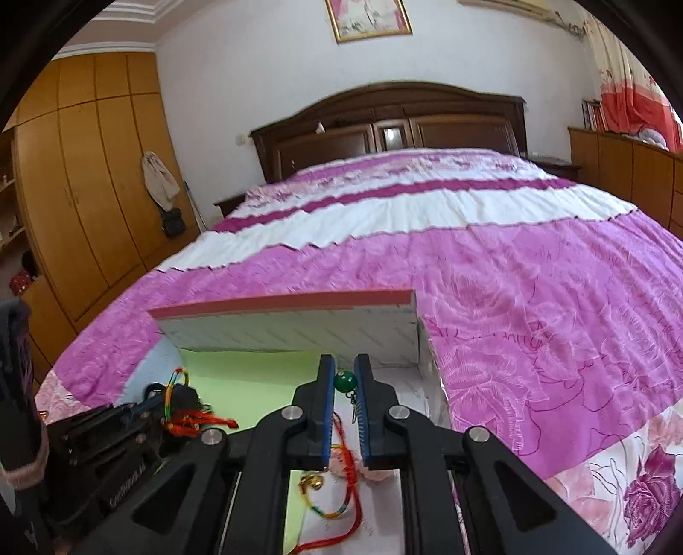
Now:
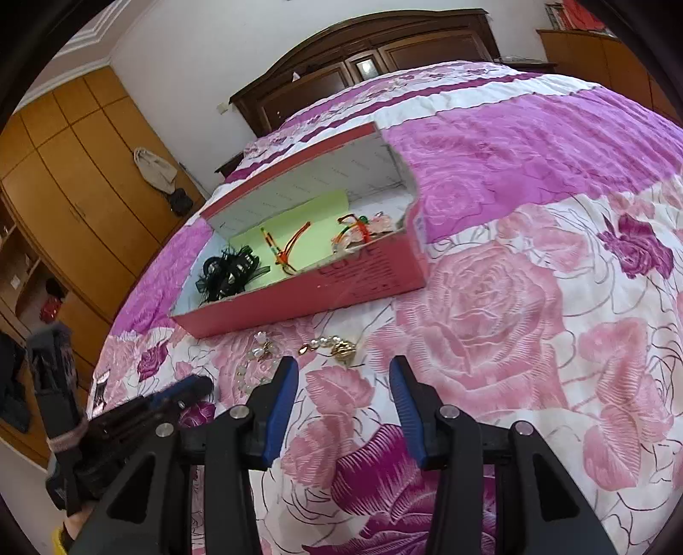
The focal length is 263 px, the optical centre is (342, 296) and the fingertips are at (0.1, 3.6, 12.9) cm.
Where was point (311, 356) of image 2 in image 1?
out of view
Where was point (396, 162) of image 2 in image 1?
[421, 342]
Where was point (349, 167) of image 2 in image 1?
[351, 333]
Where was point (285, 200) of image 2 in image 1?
[252, 341]
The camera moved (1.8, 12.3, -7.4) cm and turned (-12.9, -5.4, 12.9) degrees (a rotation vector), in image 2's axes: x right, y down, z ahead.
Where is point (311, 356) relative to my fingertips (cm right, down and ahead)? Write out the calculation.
Same point in image 1: out of view, so can't triangulate
Depth ≈ 18.9 cm
Right of the camera = (x − centre x) × depth / focal length = (311 − 342) × 18.9 / 263 = -2.2 cm
Down from the camera = (y − centre y) × depth / focal length = (356 − 296) × 18.9 / 263 = 4.3 cm
From the fingertips = (right, down, depth) − fingertips = (-2.2, 4.3, 18.9) − (0.1, 3.6, 12.9) = (-2.3, 0.7, 6.0) cm
Between the fingers? no
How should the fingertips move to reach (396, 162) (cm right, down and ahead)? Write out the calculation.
Same point in image 1: (421, 342)
Lens distortion: too large to triangulate
Depth ≈ 24.6 cm
Right of the camera ≈ 5.7 cm
Down from the camera ≈ -14.1 cm
From the fingertips = (right, down, depth) − fingertips = (5.7, -14.1, 24.6) − (0.1, 3.6, 12.9) = (5.6, -17.7, 11.7) cm
Between the fingers? no
